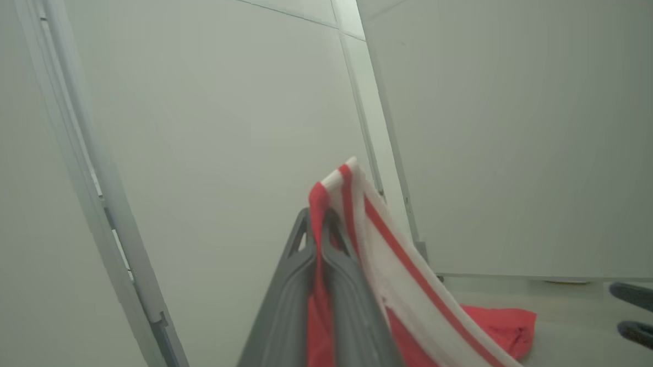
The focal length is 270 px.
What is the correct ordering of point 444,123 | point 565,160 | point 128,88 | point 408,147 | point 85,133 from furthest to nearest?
1. point 408,147
2. point 444,123
3. point 565,160
4. point 128,88
5. point 85,133

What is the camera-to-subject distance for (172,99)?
62.0 centimetres

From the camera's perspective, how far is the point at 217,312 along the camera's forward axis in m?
0.630

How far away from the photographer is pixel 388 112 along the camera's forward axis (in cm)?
114.8

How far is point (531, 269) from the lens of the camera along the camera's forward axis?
3.008ft

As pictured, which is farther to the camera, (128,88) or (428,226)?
(428,226)

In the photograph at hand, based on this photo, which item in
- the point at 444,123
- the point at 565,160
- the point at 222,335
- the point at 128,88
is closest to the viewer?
the point at 128,88

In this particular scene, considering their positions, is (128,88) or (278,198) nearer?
(128,88)

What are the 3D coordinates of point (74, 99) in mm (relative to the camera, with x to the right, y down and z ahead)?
(-463, -155, 479)

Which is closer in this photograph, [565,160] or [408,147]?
[565,160]

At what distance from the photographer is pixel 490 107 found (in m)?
0.912

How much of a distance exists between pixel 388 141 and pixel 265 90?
1.909 feet

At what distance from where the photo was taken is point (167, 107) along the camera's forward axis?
607 millimetres

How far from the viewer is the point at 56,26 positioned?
46.2cm

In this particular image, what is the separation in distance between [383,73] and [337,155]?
0.395 m

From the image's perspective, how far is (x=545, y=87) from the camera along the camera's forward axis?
2.664ft

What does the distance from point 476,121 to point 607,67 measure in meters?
0.347

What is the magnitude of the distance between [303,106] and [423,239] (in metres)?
0.737

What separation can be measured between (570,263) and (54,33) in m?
1.430

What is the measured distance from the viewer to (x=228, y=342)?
0.640 metres

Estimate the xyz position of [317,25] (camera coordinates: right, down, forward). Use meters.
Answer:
(-0.036, -0.625, 1.094)

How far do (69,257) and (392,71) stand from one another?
3.683ft

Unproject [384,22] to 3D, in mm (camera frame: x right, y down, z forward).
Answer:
(223, -625, 1078)
